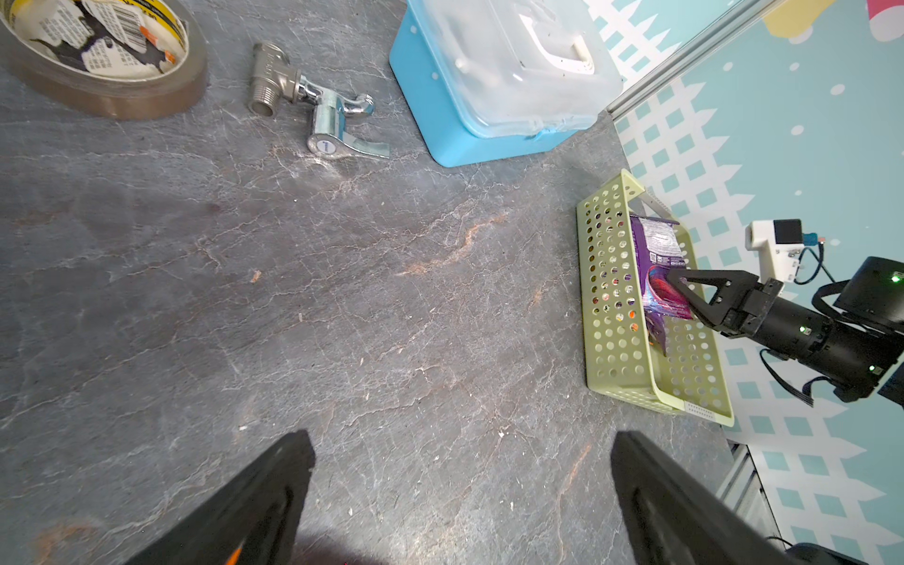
(1) If this photo is mirrored horizontally, which side of the tape roll at (124, 99) will the metal valve at (278, 81) be on, right or left?
Solution: left
(2) Were the photo reflected across its vertical midline, where would the tape roll at (124, 99) end up, right or left?
Solution: right
(3) In the camera image, if the gripper moves a little to the right, is it moving toward or away from the metal valve at (278, 81)?
Solution: away from
